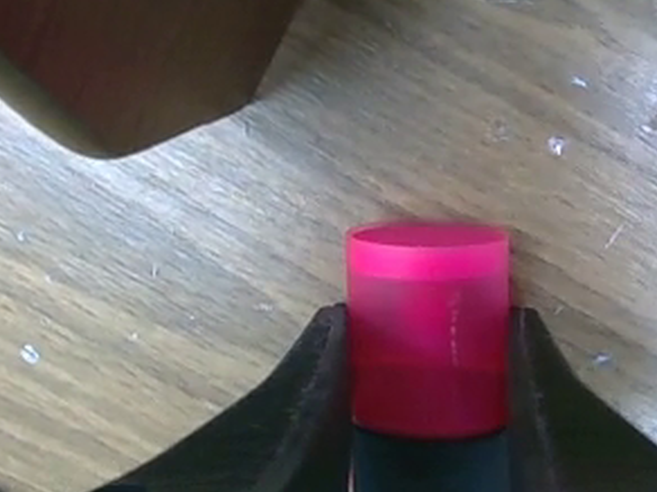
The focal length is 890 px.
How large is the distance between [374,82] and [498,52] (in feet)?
0.068

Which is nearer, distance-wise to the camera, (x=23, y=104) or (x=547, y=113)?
(x=23, y=104)

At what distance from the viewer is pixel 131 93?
10.1cm

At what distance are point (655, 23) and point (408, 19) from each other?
0.039 m

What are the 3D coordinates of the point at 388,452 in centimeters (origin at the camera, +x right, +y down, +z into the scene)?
(0.9, 3.1, 13.4)

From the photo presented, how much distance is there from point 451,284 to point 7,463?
0.100 meters

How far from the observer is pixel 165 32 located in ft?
0.330

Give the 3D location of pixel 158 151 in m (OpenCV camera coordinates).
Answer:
(-0.028, -0.016, 0.157)

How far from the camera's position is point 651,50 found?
13.3cm

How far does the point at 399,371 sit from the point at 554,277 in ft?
0.111

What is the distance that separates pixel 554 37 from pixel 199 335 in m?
0.081

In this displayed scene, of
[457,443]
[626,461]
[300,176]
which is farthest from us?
[300,176]

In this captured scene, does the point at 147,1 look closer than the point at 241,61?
Yes

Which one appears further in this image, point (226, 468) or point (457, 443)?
point (457, 443)

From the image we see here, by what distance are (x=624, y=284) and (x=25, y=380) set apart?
0.364ft

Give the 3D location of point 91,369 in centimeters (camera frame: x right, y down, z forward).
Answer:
(-4.3, 2.2, 17.1)

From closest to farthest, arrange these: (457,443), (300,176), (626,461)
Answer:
1. (626,461)
2. (457,443)
3. (300,176)

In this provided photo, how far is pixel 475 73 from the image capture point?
0.140 metres

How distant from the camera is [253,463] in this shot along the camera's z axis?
0.088 meters

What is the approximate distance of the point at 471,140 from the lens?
0.143 metres

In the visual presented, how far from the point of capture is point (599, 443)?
8.7 centimetres

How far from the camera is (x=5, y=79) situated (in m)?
0.079

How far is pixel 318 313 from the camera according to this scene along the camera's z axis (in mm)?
149
